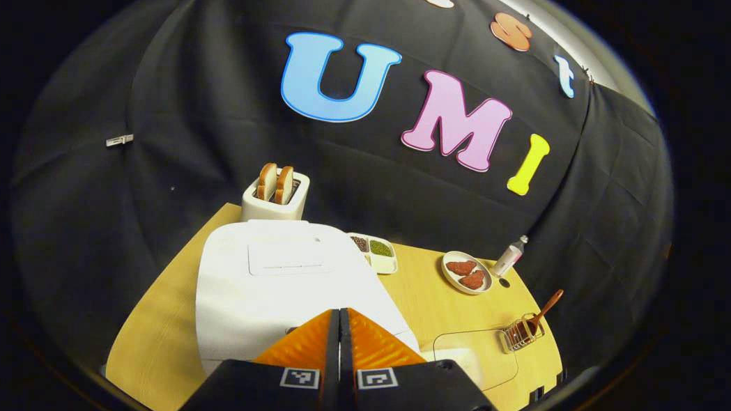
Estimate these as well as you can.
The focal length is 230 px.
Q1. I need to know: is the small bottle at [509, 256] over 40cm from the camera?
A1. Yes

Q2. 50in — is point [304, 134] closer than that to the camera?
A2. Yes

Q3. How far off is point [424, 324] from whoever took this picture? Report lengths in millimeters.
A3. Roughly 429mm.

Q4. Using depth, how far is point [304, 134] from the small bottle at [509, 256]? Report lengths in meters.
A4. Around 0.844m, point to point.

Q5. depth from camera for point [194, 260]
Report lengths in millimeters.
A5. 376mm or so.

